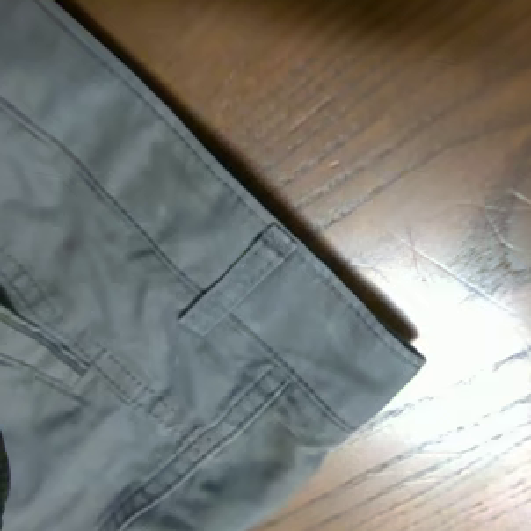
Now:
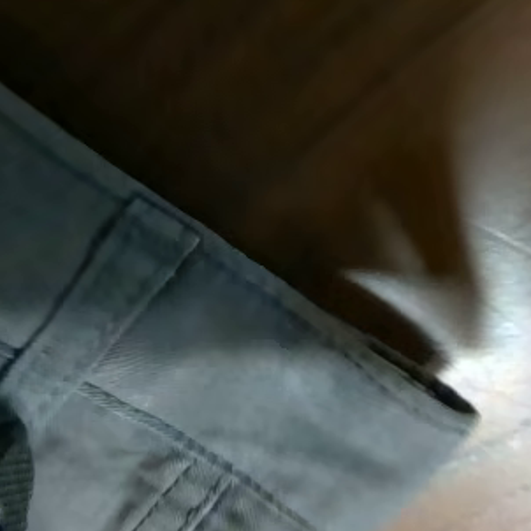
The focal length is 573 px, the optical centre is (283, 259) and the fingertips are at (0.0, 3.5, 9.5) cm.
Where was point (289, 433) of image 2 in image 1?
[325, 355]
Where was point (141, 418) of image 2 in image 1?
[253, 337]
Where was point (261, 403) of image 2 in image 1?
[313, 338]
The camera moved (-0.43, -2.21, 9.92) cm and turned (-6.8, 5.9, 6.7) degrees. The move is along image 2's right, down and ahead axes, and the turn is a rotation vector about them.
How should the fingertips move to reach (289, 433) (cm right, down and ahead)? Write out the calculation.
Same point in image 1: (325, 355)
Lens distortion: small
Without the rotation = (325, 355) rotated by (6.8, -5.9, -6.7) degrees = (273, 284)
Parallax in y = 284 - 433 = -149 px
Pixels from centre = 284 - 259 = 25 px
Depth = (focal length * move down - pixels from centre * move ahead) / parallax = (573 * (-2.21) - 25 * 9.92) / (-149) = (-1266.33 - 248) / (-149) = -1514.33 / (-149) = 10.2 cm
Right of the camera = (x - centre x) * depth / focal length = (289 - 283) * 10.2 / 573 = 0.1 cm
Down from the camera = (y - centre y) * depth / focal length = (433 - 259) * 10.2 / 573 = 3.1 cm
From the fingertips = (right, down, depth) - fingertips = (0.1, 3.1, 10.2) - (0.0, 3.5, 9.5) = (0.1, -0.4, 0.7) cm
Between the fingers? maybe
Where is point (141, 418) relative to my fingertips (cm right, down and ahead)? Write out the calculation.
Same point in image 1: (253, 337)
Lens distortion: small
Without the rotation = (253, 337) rotated by (6.8, -5.9, -6.7) degrees = (199, 275)
Parallax in y = 275 - 418 = -143 px
Pixels from centre = 275 - 259 = 16 px
Depth = (focal length * move down - pixels from centre * move ahead) / parallax = (573 * (-2.21) - 16 * 9.92) / (-143) = (-1266.33 - 158.72) / (-143) = -1425.05 / (-143) = 10.0 cm
Right of the camera = (x - centre x) * depth / focal length = (141 - 283) * 10.0 / 573 = -2.5 cm
Down from the camera = (y - centre y) * depth / focal length = (418 - 259) * 10.0 / 573 = 2.8 cm
From the fingertips = (right, down, depth) - fingertips = (-2.5, 2.8, 10.0) - (0.0, 3.5, 9.5) = (-2.5, -0.7, 0.5) cm
Between the fingers? maybe
